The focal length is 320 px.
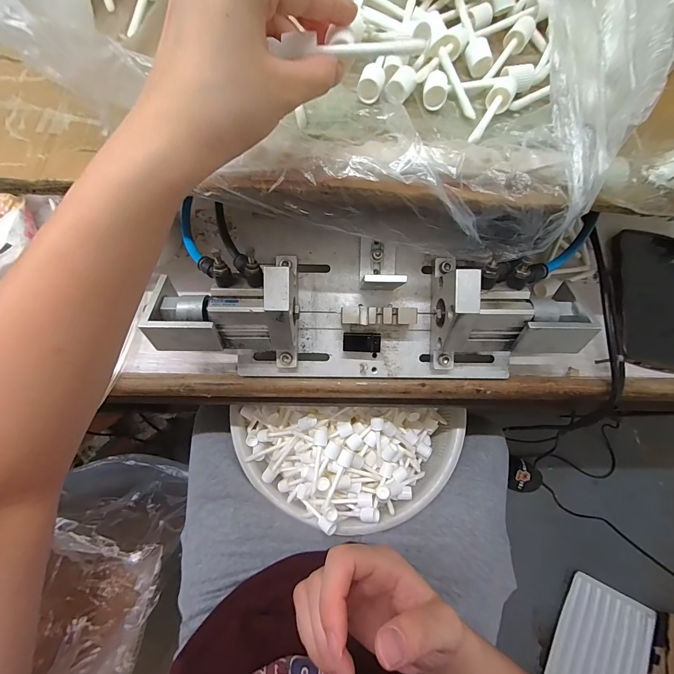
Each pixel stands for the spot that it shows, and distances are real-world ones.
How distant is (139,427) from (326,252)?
919 millimetres

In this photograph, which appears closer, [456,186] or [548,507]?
[456,186]

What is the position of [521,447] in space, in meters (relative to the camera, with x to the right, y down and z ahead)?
(0.541, 0.322, 0.943)

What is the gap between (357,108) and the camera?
9.93 inches

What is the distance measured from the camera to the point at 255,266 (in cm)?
26.0

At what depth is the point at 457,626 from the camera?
0.18 meters

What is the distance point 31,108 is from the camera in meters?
0.26

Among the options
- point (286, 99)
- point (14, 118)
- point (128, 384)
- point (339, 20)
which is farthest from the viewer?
point (128, 384)

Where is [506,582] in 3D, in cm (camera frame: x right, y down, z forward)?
(22.3, 32.3, 42.4)

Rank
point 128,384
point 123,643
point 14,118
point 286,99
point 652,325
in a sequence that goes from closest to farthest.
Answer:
point 286,99 → point 14,118 → point 128,384 → point 652,325 → point 123,643

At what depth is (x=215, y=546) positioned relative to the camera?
412 millimetres

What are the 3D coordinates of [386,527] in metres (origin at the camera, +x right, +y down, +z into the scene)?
(0.069, 0.267, 0.451)

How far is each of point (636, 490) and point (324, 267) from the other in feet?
4.05

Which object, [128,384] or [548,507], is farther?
[548,507]

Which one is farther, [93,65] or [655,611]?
[655,611]

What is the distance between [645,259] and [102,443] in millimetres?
1233

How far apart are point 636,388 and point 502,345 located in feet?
0.57

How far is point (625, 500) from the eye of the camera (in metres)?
0.97

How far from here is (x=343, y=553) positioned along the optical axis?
195 millimetres

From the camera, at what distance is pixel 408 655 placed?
0.16m

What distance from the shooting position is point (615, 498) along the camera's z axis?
976 millimetres

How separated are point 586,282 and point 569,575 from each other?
1004 millimetres

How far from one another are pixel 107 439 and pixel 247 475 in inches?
27.67
